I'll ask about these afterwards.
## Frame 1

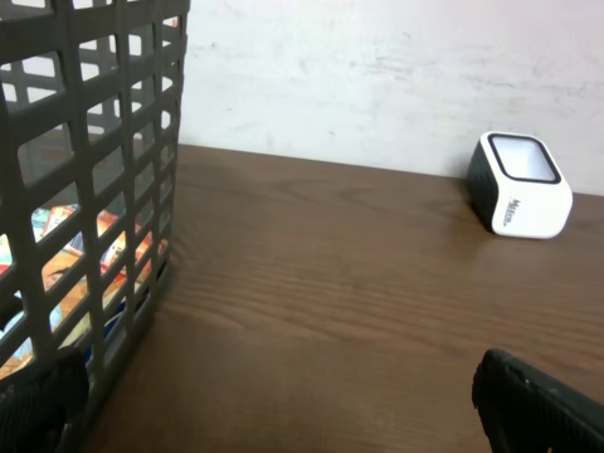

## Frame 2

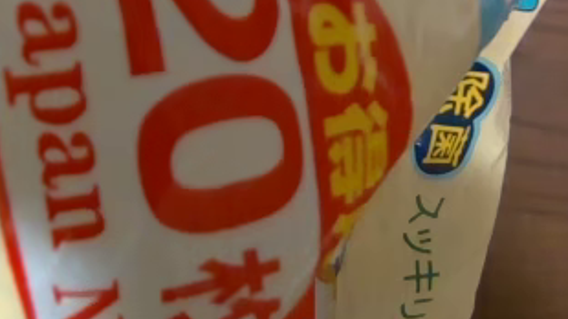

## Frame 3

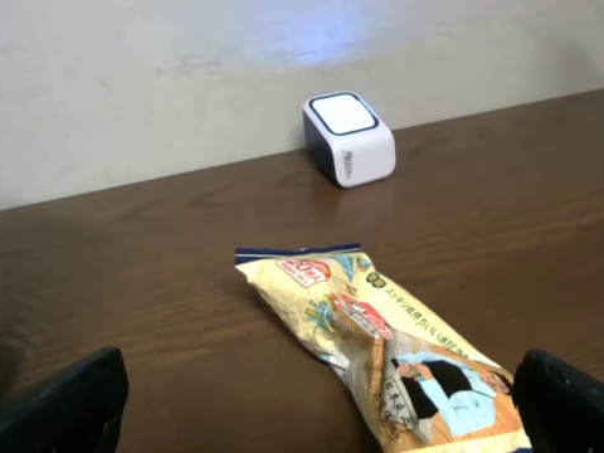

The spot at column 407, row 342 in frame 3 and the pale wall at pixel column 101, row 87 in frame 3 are 18.9 in apart.
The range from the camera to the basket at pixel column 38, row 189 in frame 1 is 4.8 in.
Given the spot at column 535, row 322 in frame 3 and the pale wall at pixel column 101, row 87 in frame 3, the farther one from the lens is the pale wall at pixel column 101, row 87 in frame 3.
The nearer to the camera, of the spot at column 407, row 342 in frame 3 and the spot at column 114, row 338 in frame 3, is the spot at column 407, row 342 in frame 3.
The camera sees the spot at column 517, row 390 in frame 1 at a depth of 3.1 in.
